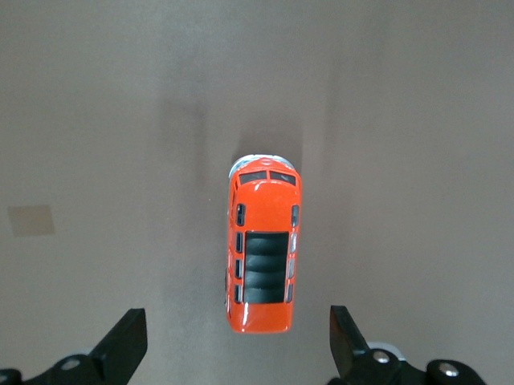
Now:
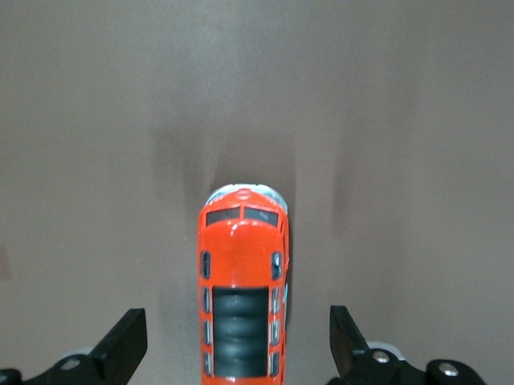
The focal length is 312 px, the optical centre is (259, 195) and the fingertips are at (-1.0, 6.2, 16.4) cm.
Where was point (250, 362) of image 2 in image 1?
[271, 290]
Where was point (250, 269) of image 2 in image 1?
[275, 218]
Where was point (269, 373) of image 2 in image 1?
[285, 299]
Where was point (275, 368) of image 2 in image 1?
[290, 296]
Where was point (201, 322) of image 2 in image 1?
[233, 261]
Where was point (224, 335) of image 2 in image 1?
[252, 270]
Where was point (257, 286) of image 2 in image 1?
[280, 231]
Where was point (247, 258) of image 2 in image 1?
[273, 209]
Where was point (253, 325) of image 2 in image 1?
[275, 261]
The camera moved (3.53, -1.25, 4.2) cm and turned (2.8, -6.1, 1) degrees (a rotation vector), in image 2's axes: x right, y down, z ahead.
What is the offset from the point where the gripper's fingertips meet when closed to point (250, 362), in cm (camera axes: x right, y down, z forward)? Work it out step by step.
Match in image 1: (271, 290)
Lens distortion: small
Corrected for the turn = (271, 290) rotated by (-2.8, 6.1, -1) degrees = (307, 307)
Shift in x = 307 − 250 = 57 px
Pixels from centre = 307 − 259 = 48 px
Depth = (focal length × move right − pixels from centre × move ahead) ÷ shift = (312 × 3.53 − 48 × 4.2) ÷ 57 = (1101.36 − 201.6) ÷ 57 = 899.76 ÷ 57 = 15.8 cm
Right of the camera = (x − centre x) × depth ÷ focal length = (250 − 259) × 15.8 ÷ 312 = -0.5 cm
Down from the camera = (y − centre y) × depth ÷ focal length = (362 − 195) × 15.8 ÷ 312 = 8.5 cm
Offset = (right, down, depth) − fingertips = (-0.5, 8.5, 15.8) − (-1.0, 6.2, 16.4) = (0.5, 2.3, -0.6) cm
Between the fingers? no
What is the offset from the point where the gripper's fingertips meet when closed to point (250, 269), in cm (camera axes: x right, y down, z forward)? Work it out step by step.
Match in image 1: (275, 218)
Lens distortion: small
Corrected for the turn = (275, 218) rotated by (-2.8, 6.1, -1) degrees = (309, 233)
Shift in x = 309 − 250 = 59 px
Pixels from centre = 309 − 259 = 50 px
Depth = (focal length × move right − pixels from centre × move ahead) ÷ shift = (312 × 3.53 − 50 × 4.2) ÷ 59 = (1101.36 − 210) ÷ 59 = 891.36 ÷ 59 = 15.1 cm
Right of the camera = (x − centre x) × depth ÷ focal length = (250 − 259) × 15.1 ÷ 312 = -0.4 cm
Down from the camera = (y − centre y) × depth ÷ focal length = (269 − 195) × 15.1 ÷ 312 = 3.6 cm
Offset = (right, down, depth) − fingertips = (-0.4, 3.6, 15.1) − (-1.0, 6.2, 16.4) = (0.6, -2.6, -1.3) cm
Between the fingers? no
